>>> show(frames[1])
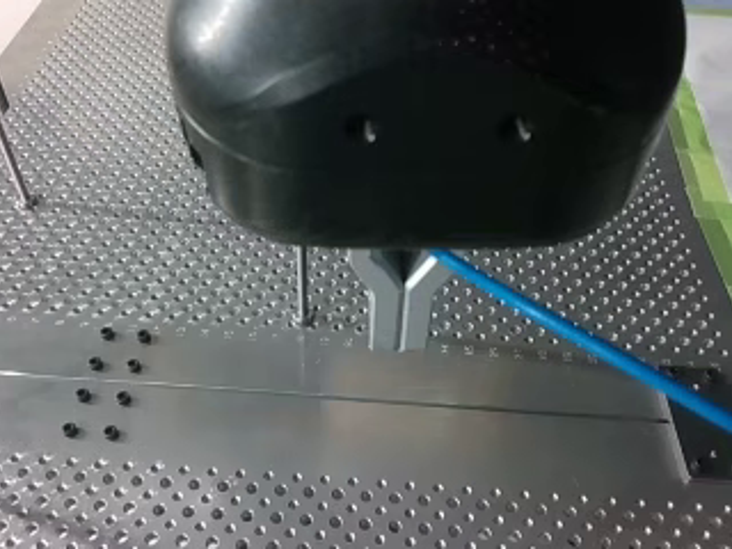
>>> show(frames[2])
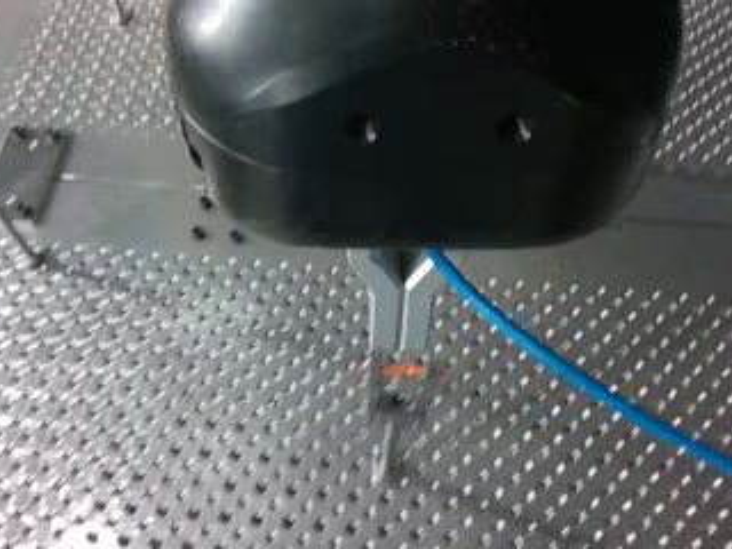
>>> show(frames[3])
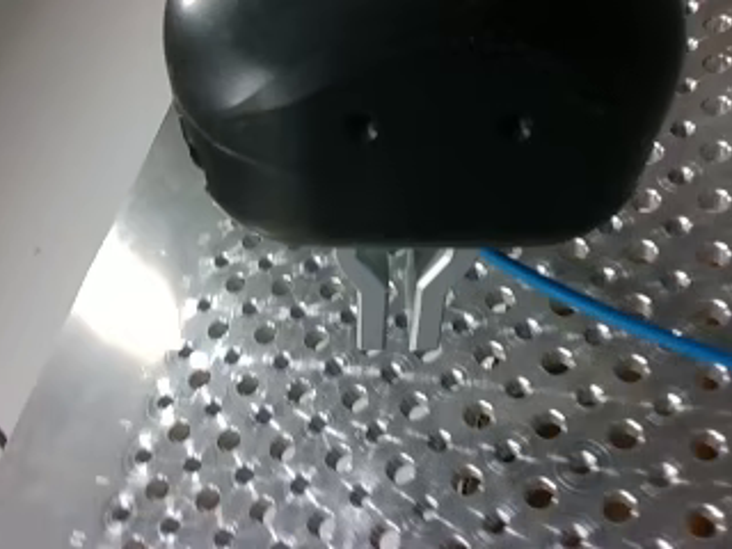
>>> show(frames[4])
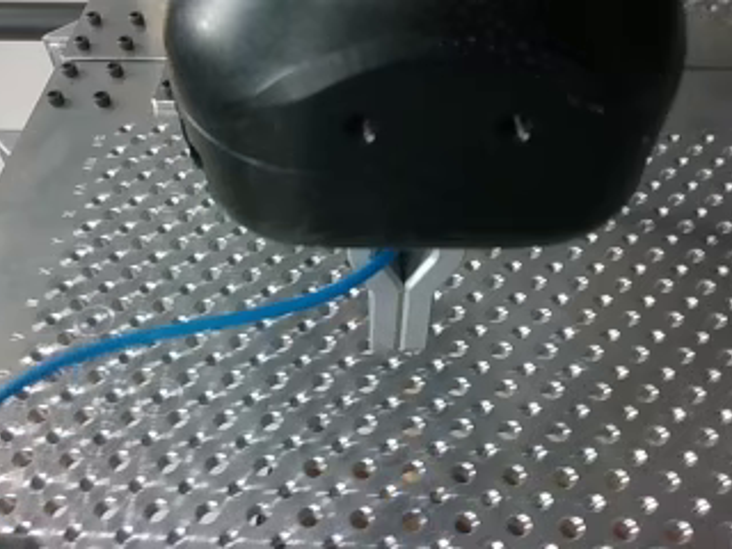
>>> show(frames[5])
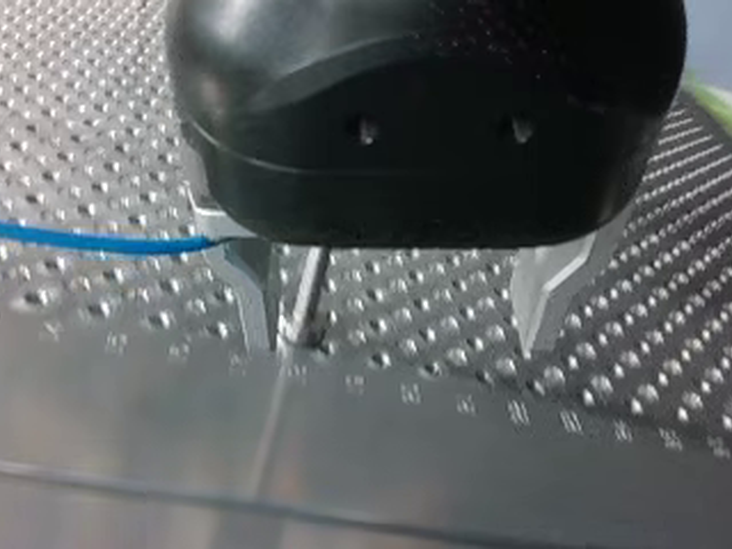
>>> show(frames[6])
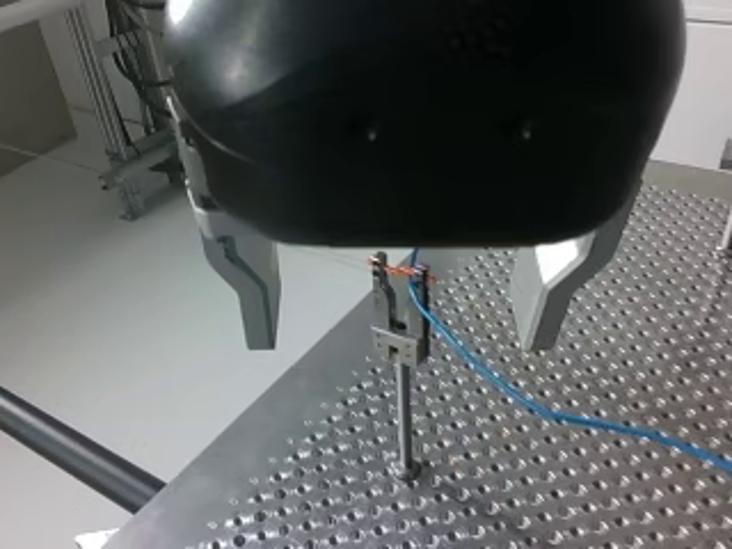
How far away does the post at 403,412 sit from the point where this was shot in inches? approx. 17 inches
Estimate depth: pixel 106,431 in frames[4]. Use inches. approx. 11 inches
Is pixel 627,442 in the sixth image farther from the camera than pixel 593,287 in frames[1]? no
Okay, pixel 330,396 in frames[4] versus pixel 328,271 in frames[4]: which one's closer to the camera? pixel 330,396 in frames[4]
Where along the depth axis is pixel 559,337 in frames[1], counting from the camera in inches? approx. 23 inches
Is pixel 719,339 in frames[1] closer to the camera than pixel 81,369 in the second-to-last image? no
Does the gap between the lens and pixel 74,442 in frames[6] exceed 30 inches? no
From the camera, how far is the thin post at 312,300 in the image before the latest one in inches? approx. 10 inches
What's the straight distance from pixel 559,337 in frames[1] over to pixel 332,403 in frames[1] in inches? approx. 8 inches
